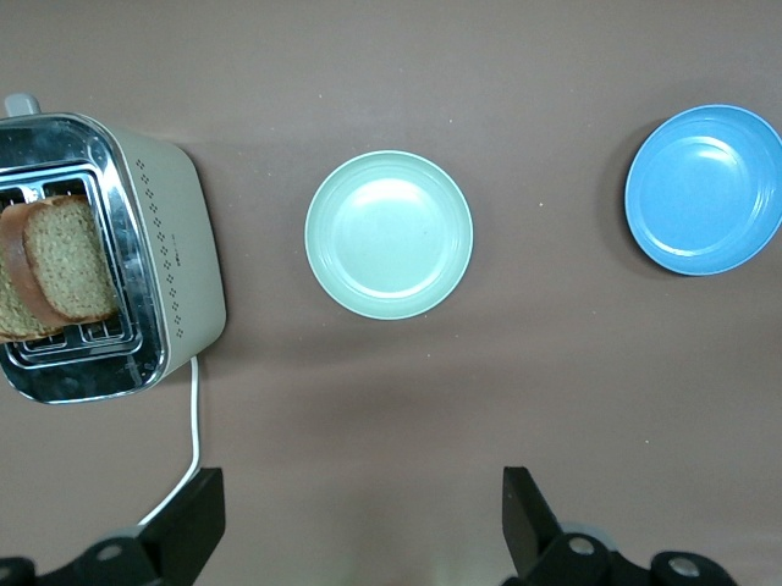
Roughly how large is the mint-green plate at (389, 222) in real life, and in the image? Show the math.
Physical span ≈ 19.8 cm
Edge pixels: (389, 151), (389, 319)
Apparent span = 319 - 151 = 168 px
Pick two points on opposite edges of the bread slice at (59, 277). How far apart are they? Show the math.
Physical span ≈ 10.0 cm
Edge pixels: (38, 201), (72, 323)
Apparent span = √((72 - 38)² + (323 - 201)²) = 127 px
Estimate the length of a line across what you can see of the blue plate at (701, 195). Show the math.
Physical span ≈ 19.6 cm
Edge pixels: (703, 106), (703, 274)
Apparent span = 274 - 106 = 168 px
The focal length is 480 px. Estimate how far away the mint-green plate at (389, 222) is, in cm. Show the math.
Depth = focal length × physical span / apparent span = 480 × 19.8 / 168 = 56.6 cm
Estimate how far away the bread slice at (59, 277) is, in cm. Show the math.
Depth = focal length × physical span / apparent span = 480 × 10.0 / 127 = 37.8 cm
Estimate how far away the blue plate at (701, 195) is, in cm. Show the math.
Depth = focal length × physical span / apparent span = 480 × 19.6 / 168 = 56.0 cm
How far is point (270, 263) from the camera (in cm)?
58.8
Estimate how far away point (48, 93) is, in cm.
55.0
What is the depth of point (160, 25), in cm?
53.8
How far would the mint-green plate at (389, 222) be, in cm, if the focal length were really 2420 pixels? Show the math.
Depth = focal length × physical span / apparent span = 2420 × 19.8 / 168 = 285.2 cm
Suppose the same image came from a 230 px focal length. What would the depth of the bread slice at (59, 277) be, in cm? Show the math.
Depth = focal length × physical span / apparent span = 230 × 10.0 / 127 = 18.1 cm
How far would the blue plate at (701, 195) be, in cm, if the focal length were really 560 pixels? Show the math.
Depth = focal length × physical span / apparent span = 560 × 19.6 / 168 = 65.3 cm
